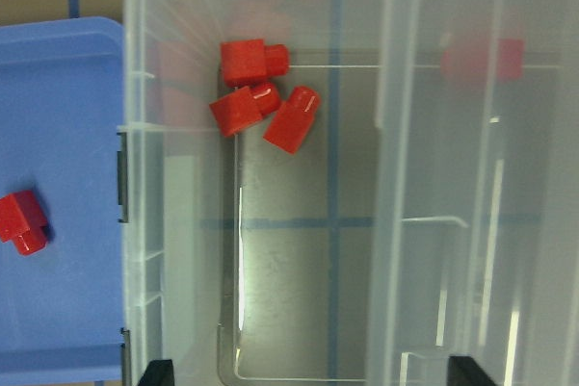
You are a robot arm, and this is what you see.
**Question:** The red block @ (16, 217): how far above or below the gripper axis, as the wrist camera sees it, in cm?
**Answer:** 2.0 centimetres up.

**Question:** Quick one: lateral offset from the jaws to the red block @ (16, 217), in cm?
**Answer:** 24.7 centimetres left.

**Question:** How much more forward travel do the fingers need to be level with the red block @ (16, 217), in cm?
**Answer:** Approx. 24.7 centimetres.

